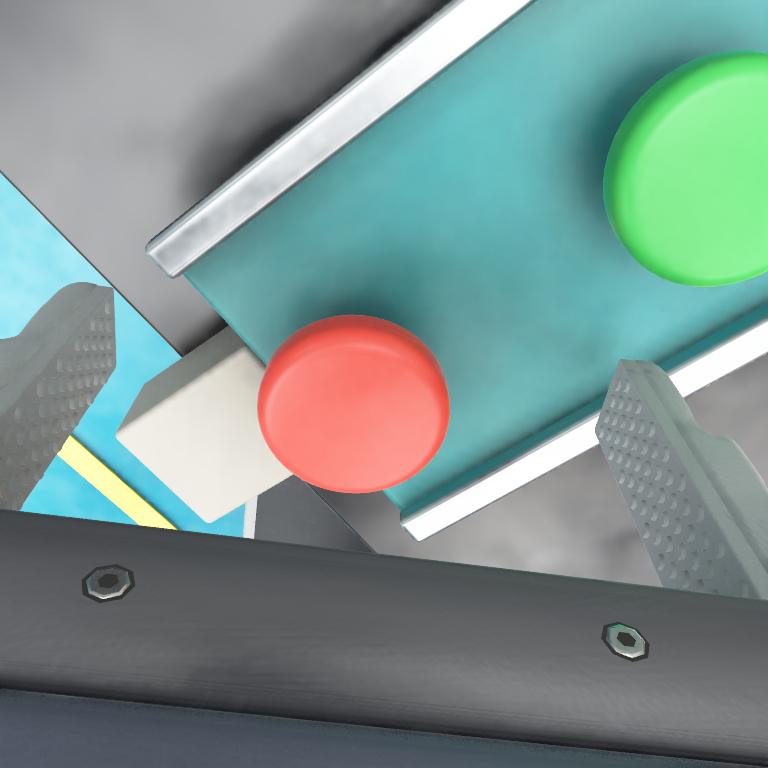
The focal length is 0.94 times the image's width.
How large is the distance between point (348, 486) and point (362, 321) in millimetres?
40

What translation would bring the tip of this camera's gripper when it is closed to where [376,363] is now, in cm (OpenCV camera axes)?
(0.2, 0.1, -0.8)

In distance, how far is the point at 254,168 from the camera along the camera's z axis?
0.16m

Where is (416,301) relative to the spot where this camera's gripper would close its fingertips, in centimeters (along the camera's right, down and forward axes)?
(1.2, -1.5, 1.5)

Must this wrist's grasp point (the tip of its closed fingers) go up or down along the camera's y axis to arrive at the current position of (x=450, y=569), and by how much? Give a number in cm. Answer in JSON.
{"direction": "down", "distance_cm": 2.5}

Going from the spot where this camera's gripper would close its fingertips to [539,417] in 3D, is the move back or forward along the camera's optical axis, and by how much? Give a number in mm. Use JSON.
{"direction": "forward", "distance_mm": 31}

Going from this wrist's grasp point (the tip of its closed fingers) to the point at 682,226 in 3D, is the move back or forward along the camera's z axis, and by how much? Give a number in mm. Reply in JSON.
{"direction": "back", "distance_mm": 24}

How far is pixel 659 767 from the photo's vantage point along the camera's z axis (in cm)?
6.0

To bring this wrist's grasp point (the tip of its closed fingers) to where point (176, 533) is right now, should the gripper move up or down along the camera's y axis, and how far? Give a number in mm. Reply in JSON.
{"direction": "down", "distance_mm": 20}

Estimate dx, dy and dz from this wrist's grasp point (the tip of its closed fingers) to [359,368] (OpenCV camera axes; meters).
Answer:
(-0.001, 0.002, -0.008)

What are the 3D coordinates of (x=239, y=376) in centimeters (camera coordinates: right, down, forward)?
(-3.8, -0.2, 19.3)

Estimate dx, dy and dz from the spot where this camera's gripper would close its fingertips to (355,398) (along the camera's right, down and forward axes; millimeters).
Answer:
(-2, 8, -4)

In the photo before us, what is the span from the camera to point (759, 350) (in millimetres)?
177

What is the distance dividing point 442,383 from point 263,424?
4.1cm

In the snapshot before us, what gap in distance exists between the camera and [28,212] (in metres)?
1.08

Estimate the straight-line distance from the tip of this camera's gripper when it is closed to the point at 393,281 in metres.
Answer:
0.02

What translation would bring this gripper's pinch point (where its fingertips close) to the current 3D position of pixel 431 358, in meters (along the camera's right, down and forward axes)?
(0.014, -0.001, -0.003)

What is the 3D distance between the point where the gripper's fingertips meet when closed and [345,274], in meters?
0.03

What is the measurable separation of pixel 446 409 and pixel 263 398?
1.60 inches

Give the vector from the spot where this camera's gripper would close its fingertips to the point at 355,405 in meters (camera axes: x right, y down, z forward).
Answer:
(-0.002, 0.010, -0.003)
